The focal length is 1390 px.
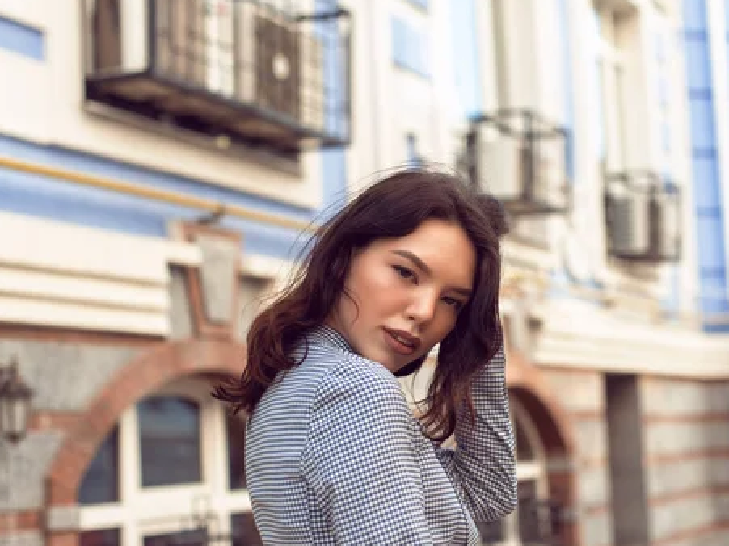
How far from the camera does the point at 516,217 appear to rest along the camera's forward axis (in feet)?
30.4

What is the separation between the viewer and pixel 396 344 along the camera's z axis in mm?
1836

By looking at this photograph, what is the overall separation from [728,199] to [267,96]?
312 inches

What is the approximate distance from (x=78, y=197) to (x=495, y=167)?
3827 millimetres

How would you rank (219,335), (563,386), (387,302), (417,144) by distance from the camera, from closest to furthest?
(387,302), (219,335), (417,144), (563,386)

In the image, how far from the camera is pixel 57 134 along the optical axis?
5366 mm

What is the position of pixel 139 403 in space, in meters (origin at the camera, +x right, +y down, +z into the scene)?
(-0.99, 0.57, 6.12)

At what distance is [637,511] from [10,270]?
7591 millimetres

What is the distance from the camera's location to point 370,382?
5.29 ft

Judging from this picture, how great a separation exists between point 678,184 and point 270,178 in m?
6.64

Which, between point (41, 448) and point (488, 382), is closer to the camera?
point (488, 382)

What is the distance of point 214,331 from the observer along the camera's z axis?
611 cm

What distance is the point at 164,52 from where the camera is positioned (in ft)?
18.4

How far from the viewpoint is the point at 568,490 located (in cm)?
1010

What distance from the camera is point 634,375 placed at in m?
11.5

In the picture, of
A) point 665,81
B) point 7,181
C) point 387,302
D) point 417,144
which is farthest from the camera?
point 665,81

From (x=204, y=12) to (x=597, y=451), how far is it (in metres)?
5.81

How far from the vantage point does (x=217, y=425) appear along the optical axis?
660 centimetres

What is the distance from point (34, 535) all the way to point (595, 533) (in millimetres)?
6155

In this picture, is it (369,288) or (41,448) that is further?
(41,448)

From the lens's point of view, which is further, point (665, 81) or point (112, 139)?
point (665, 81)

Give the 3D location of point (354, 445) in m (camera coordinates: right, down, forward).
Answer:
(-0.01, 0.19, 1.56)

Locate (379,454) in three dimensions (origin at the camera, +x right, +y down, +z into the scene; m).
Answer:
(0.02, 0.20, 1.56)
